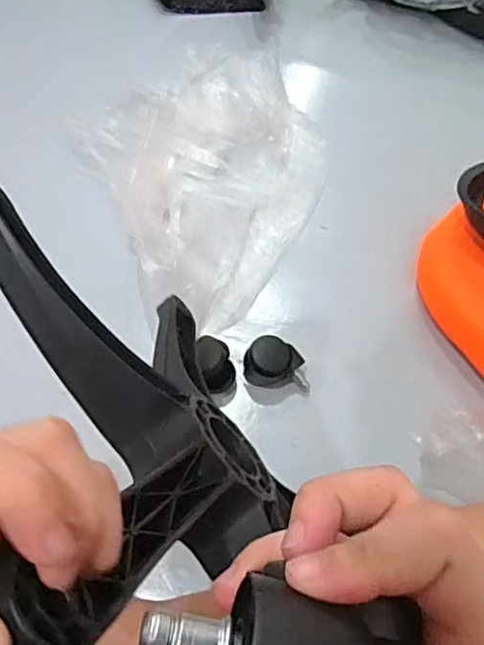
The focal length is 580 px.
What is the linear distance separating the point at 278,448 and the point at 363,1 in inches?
30.00

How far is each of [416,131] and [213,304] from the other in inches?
19.71

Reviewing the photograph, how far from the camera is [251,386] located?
0.676 meters

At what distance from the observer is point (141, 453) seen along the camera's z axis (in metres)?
0.368

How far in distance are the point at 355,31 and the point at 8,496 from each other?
1021 mm

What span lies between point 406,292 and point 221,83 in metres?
0.377

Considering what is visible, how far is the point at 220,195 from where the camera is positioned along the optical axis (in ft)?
2.545

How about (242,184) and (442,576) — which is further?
(242,184)

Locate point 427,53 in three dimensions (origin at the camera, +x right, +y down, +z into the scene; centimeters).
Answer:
(29.4, -42.8, 96.4)

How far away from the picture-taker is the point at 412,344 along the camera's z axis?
68.2 cm

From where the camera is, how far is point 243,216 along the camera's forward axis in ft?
2.516

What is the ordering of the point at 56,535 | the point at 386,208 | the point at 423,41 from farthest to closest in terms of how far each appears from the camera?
the point at 423,41, the point at 386,208, the point at 56,535

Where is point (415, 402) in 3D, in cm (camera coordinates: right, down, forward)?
(19.1, 8.9, 65.4)

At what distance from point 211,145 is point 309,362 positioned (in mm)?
330

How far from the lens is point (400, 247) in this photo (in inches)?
29.05

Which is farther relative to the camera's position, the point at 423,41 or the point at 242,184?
the point at 423,41

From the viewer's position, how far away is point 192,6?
1.003 meters

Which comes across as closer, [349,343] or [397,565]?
[397,565]

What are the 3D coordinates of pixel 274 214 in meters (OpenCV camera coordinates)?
(0.042, -0.140, 0.773)

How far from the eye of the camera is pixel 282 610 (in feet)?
0.449

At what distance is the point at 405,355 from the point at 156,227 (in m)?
0.323

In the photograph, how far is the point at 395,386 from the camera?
666mm

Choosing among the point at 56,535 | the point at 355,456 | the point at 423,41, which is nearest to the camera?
the point at 56,535
